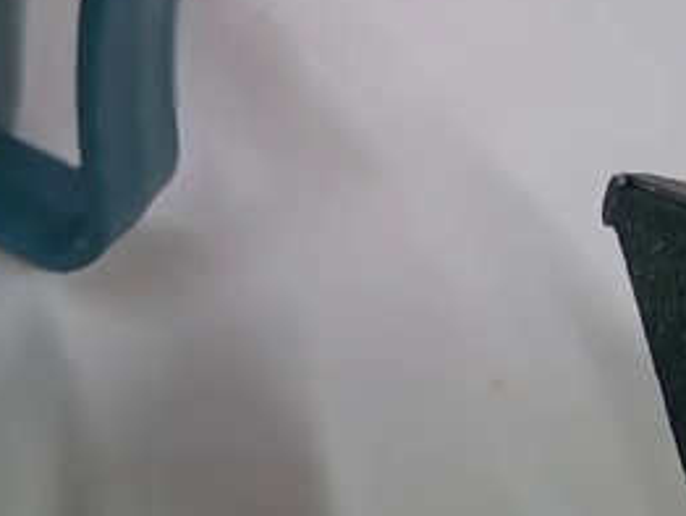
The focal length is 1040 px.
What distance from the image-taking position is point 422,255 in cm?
16.9

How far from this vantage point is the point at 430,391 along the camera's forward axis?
0.150m

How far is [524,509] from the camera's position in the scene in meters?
0.140

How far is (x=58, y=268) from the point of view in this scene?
0.427 feet

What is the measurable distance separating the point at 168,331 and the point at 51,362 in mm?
17

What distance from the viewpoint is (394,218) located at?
0.173 meters

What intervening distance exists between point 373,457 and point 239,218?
0.045 metres

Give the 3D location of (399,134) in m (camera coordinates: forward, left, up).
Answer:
(0.189, -0.010, 0.022)

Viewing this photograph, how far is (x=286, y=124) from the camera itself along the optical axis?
0.183 m

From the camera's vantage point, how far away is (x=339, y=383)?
147 mm

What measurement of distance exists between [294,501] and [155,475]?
0.058 feet

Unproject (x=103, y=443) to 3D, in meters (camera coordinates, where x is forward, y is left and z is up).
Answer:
(0.132, 0.031, -0.024)

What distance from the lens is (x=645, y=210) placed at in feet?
0.336

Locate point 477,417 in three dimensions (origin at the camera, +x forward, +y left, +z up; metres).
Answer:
(0.149, -0.017, -0.021)

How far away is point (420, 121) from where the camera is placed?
0.631 feet
